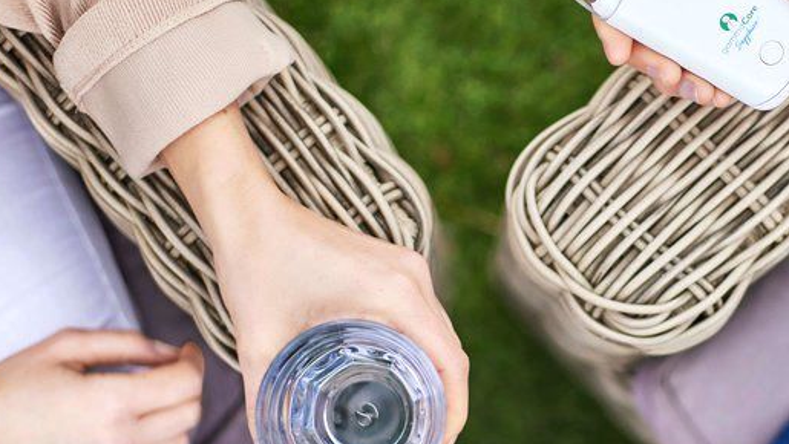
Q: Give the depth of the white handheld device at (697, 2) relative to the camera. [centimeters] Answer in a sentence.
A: The depth at the white handheld device at (697, 2) is 70.8 centimeters.
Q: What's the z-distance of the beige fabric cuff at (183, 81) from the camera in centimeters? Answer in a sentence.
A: Along the camera's viewing axis, the beige fabric cuff at (183, 81) is 70.5 centimeters out.
